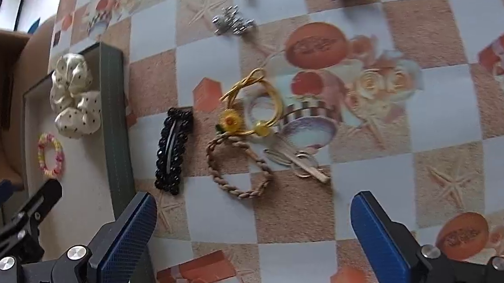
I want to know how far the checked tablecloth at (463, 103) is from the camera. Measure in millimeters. roughly 174mm
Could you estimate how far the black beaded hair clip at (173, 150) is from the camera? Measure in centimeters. roughly 24.5cm
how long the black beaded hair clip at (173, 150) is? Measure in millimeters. roughly 82mm
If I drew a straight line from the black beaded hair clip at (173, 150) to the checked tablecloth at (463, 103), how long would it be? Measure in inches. roughly 10.0in
